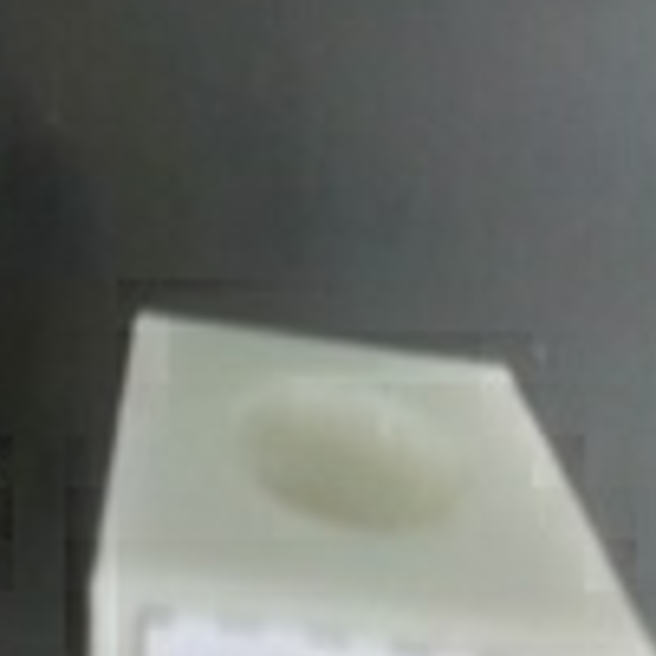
* **lens-to-spot at pixel <581, 334> distance:** 15 centimeters
* **camera range to the spot at pixel <198, 55>:** 14 centimeters
* **true distance the spot at pixel <373, 328> to the spot at pixel <198, 55>:** 3 centimeters
* **the spot at pixel <496, 9> distance from lens:** 14 centimeters
